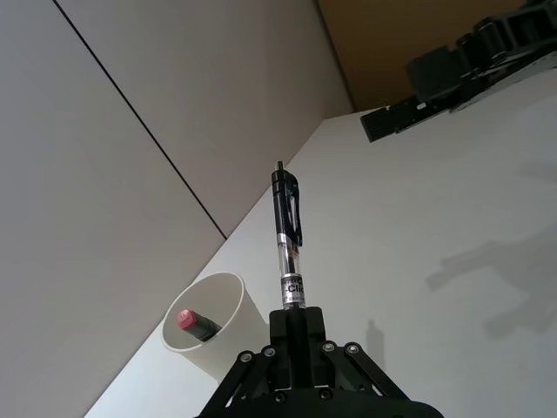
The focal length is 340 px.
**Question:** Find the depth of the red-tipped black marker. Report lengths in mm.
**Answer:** 258

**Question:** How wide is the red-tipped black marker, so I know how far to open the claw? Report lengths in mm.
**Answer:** 16

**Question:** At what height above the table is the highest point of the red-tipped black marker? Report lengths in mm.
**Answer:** 150

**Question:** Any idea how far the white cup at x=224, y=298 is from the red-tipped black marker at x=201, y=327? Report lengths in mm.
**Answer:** 92

